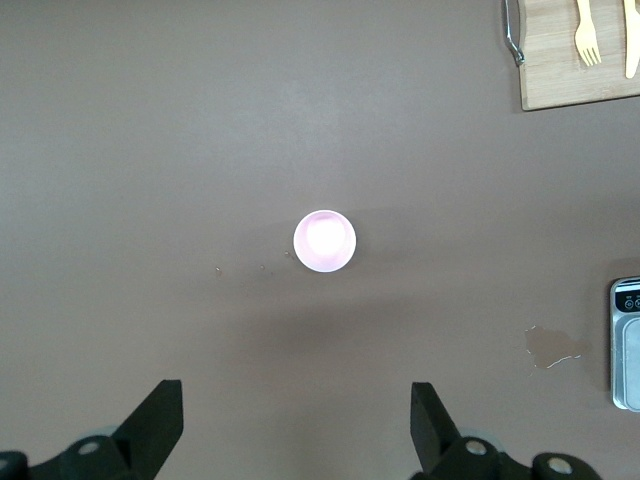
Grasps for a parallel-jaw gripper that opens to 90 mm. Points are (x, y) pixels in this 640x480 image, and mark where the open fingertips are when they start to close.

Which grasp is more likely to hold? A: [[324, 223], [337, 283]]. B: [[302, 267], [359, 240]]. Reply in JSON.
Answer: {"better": "B", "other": "finger_hits_object"}

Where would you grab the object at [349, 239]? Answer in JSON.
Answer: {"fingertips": [[297, 220], [357, 240]]}

